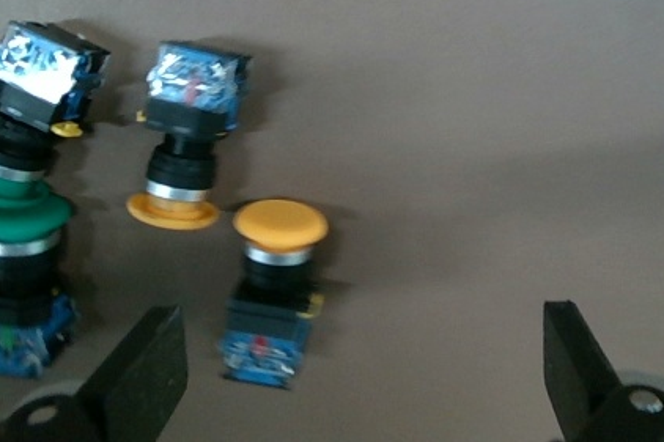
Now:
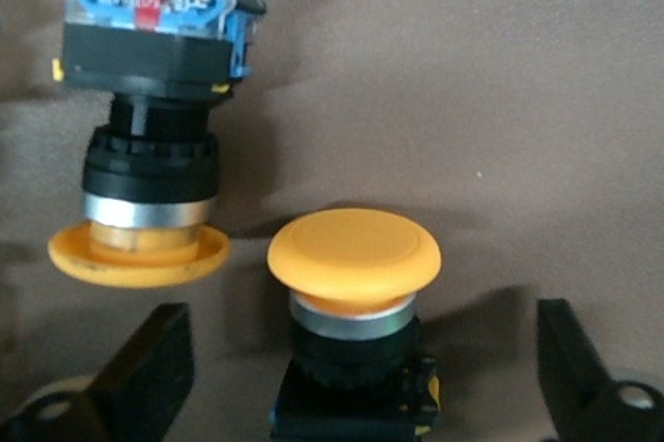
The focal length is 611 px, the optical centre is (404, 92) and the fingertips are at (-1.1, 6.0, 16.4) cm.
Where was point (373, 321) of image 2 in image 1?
[287, 257]
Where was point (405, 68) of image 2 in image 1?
[319, 129]
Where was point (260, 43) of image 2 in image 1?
[245, 107]
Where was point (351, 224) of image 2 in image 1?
[281, 208]
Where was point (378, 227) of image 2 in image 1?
[295, 211]
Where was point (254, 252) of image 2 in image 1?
[230, 216]
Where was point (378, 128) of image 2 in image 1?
[303, 159]
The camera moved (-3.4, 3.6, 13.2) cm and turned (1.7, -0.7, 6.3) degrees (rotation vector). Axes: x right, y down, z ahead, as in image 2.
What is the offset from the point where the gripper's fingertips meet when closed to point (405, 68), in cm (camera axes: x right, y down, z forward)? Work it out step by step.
Same point in image 1: (319, 129)
Lens distortion: small
Without the rotation = (319, 129) rotated by (-1.7, 0.7, -6.3) degrees = (332, 156)
Disparity in y = 156 - 68 = 88 px
Pixels from centre = 156 - 92 = 64 px
Depth = (focal length * move down - pixels from centre * move ahead) / disparity = (611 * 3.6 - 64 * 13.2) / 88 = (2199.6 - 844.8) / 88 = 1354.8 / 88 = 15.4 cm
Right of the camera = (x - centre x) * depth / focal length = (405 - 404) * 15.4 / 611 = 0.0 cm
Down from the camera = (y - centre y) * depth / focal length = (68 - 92) * 15.4 / 611 = -0.6 cm
From the fingertips = (right, down, depth) - fingertips = (0.0, -0.6, 15.4) - (-1.1, 6.0, 16.4) = (1.1, -6.6, -1.0) cm
Is that point where the fingertips would close? no
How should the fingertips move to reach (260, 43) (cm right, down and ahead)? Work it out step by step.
Same point in image 1: (245, 107)
Lens distortion: small
Without the rotation = (245, 107) rotated by (-1.7, 0.7, -6.3) degrees = (256, 142)
Disparity in y = 142 - 43 = 99 px
Pixels from centre = 142 - 92 = 50 px
Depth = (focal length * move down - pixels from centre * move ahead) / disparity = (611 * 3.6 - 50 * 13.2) / 99 = (2199.6 - 660) / 99 = 1539.6 / 99 = 15.6 cm
Right of the camera = (x - centre x) * depth / focal length = (260 - 404) * 15.6 / 611 = -3.7 cm
Down from the camera = (y - centre y) * depth / focal length = (43 - 92) * 15.6 / 611 = -1.3 cm
From the fingertips = (right, down, depth) - fingertips = (-3.7, -1.3, 15.6) - (-1.1, 6.0, 16.4) = (-2.6, -7.3, -0.8) cm
Is that point where the fingertips would close? no
